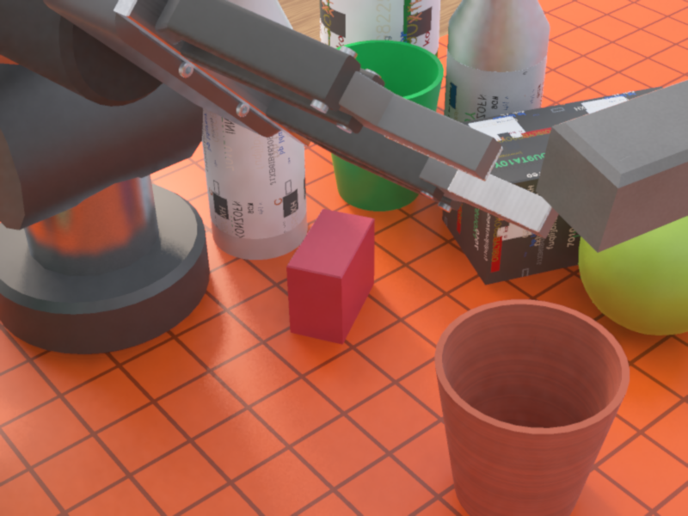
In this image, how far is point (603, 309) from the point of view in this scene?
552 mm

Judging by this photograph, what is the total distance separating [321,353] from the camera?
55.9cm

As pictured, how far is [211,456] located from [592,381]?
17.6 cm

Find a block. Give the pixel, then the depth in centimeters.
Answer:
(331, 276), 53.7 centimeters

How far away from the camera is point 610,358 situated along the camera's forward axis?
0.452m

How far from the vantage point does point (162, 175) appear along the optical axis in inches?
27.16

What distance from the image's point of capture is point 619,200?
0.254 metres

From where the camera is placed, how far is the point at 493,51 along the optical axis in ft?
1.979

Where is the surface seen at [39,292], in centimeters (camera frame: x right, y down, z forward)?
(-15.2, 1.7, 54.6)

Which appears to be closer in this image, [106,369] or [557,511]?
[557,511]

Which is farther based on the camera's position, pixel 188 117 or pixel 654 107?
pixel 188 117

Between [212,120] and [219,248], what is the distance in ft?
0.288

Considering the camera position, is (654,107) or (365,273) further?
(365,273)

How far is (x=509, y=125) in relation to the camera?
60.5 centimetres

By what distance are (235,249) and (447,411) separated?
0.218 meters

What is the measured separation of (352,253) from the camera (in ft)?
1.807

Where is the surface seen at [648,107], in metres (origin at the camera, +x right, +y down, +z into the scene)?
(0.075, -0.037, 0.269)

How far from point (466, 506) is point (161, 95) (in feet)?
0.769
